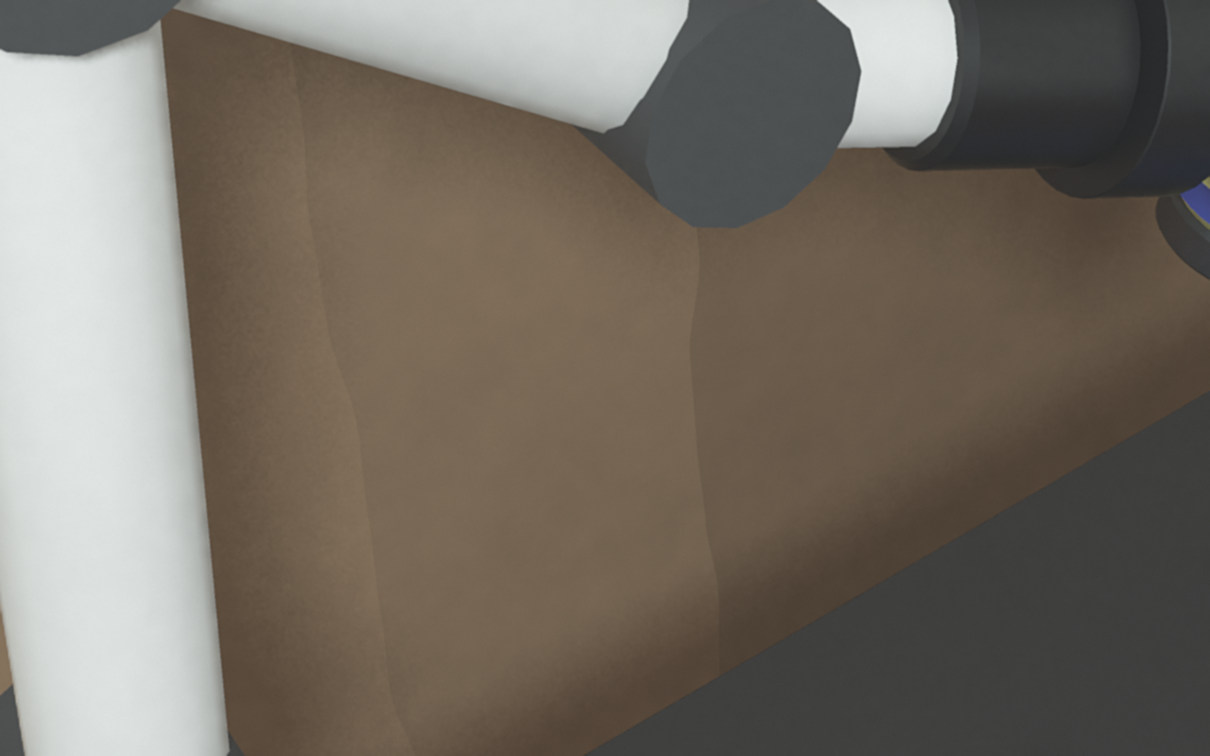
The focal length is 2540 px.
I'd like the distance from the camera to the surface at [144, 184]. Use a full sentence.
The estimated depth of the surface at [144, 184] from the camera is 0.535 m.

How much deeper does the surface at [289, 317] sit in the image than the surface at [1177, 185]? Use a full sentence.
Subtracting the depth of the surface at [1177, 185] from that of the surface at [289, 317] gives 0.328 m.

Report the point-to-point distance between the surface at [58, 25] and the surface at [289, 317]. Use a full sentence.
The real-world distance between the surface at [58, 25] and the surface at [289, 317] is approximately 0.568 m.

Of the surface at [58, 25] and the surface at [1152, 20], which has the smaller depth? Use a full sentence.
Of the surface at [58, 25] and the surface at [1152, 20], the one in front from the camera's view is the surface at [58, 25].

Say the depth of the surface at [918, 25]. Use a full sentence.
The surface at [918, 25] has a depth from the camera of 0.678 m.

How much distance separates the camera from the surface at [1111, 57]? Use a full sentence.
The range from the camera to the surface at [1111, 57] is 0.694 m.

Please estimate how far the surface at [918, 25] lies from the surface at [1177, 185]. Use a full sentence.
Between the surface at [918, 25] and the surface at [1177, 185], the distance is 0.101 m.

